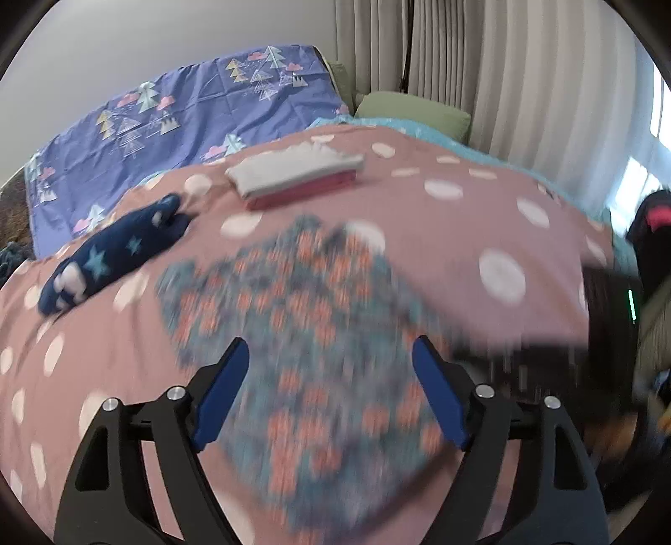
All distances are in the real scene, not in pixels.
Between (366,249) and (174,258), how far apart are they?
272 millimetres

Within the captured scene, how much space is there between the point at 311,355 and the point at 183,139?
96.2 centimetres

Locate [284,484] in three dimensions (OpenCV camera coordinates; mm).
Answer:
(-36, 159, 145)

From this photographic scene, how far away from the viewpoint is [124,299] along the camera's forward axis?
10.74 inches

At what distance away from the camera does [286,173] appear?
0.41m

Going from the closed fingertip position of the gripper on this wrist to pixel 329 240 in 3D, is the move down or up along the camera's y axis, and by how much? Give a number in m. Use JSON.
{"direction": "up", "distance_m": 0.074}

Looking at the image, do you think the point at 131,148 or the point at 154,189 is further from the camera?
the point at 131,148

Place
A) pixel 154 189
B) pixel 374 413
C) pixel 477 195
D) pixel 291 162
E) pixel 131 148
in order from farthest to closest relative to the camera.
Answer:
1. pixel 131 148
2. pixel 154 189
3. pixel 291 162
4. pixel 477 195
5. pixel 374 413

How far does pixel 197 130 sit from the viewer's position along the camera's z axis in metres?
0.78

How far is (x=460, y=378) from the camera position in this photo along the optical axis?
80mm

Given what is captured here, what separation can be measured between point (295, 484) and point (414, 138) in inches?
35.00

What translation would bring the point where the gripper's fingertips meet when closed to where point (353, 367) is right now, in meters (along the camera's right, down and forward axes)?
(0.018, 0.046, 0.081)

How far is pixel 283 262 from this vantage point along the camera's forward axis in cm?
29.4

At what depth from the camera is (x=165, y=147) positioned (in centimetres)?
73.3

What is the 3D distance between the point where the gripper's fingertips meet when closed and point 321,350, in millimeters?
98

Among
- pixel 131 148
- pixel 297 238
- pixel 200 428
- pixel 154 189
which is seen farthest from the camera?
pixel 131 148

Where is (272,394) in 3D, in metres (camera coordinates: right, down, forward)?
(-0.050, 0.101, 0.195)

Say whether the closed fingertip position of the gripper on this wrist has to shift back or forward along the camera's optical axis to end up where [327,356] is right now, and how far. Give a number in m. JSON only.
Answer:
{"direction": "forward", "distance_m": 0.088}

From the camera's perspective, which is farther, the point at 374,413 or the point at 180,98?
the point at 180,98

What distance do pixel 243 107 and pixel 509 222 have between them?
3.348ft

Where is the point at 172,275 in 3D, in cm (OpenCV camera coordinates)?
(-19.1, 0.3, 26.9)

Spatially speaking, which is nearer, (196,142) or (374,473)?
(374,473)

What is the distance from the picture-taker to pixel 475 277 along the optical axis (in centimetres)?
26.9

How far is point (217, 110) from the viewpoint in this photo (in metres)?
0.80

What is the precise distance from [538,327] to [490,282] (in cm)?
8.3

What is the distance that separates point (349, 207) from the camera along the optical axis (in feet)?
1.24

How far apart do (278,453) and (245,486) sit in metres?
0.04
